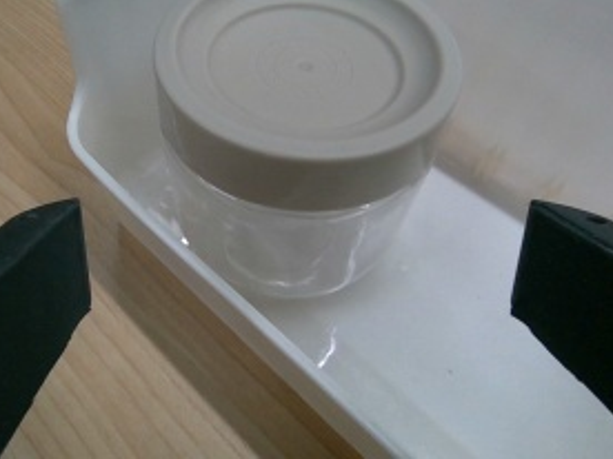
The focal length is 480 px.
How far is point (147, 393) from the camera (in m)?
0.159
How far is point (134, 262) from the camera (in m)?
0.188
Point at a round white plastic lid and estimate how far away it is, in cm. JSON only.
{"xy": [307, 65], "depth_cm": 12.8}
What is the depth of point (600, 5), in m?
0.149
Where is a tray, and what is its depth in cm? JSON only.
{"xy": [589, 125], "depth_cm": 17.0}
